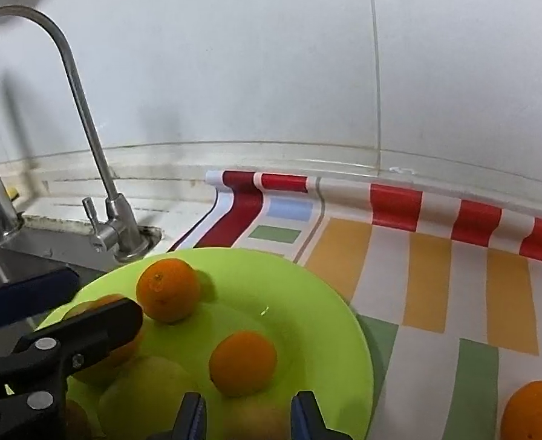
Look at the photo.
| point (35, 55) or point (444, 222) farther away | Point (35, 55). |
| point (75, 171)/point (495, 388) farther from lens | Point (75, 171). |
| est. distance point (437, 75) to point (35, 55) | 0.461 m. |
| point (290, 144) distance from viewpoint | 0.339 m. |
| distance camera to point (437, 75) | 0.253 m. |
